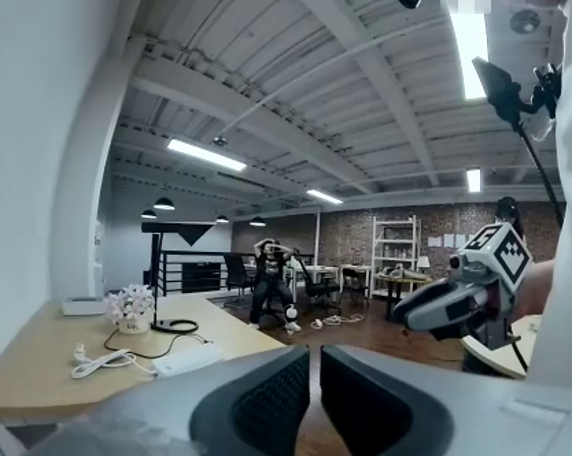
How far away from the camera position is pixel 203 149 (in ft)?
9.070

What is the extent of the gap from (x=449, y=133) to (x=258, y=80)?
104.71 inches

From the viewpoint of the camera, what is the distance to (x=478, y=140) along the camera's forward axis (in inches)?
86.79

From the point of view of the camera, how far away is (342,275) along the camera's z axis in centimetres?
417.6

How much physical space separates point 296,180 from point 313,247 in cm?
171.9

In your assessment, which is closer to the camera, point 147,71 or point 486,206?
point 147,71

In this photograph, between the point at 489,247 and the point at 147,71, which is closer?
the point at 489,247

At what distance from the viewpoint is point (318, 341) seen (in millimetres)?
2403

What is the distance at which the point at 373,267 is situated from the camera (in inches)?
171.73

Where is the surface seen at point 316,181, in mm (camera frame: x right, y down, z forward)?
(709, -1119, 4842)

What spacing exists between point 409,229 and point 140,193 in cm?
677.7

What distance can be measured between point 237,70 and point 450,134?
2.937 m

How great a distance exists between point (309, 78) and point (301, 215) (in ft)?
12.094

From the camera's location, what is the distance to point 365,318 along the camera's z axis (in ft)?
10.334

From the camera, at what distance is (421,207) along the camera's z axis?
3.973 meters

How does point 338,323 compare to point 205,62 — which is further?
point 338,323

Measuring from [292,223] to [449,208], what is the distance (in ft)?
12.405

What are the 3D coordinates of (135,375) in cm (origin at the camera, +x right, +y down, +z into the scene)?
(-46.2, 43.2, 46.5)

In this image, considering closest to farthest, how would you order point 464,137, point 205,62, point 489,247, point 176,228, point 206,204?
1. point 489,247
2. point 176,228
3. point 205,62
4. point 464,137
5. point 206,204

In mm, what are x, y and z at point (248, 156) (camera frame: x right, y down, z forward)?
(-745, -1420, 4019)

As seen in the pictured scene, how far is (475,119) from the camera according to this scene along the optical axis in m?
1.886

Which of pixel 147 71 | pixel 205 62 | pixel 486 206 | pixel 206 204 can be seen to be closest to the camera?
pixel 147 71

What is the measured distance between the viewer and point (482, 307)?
0.176m
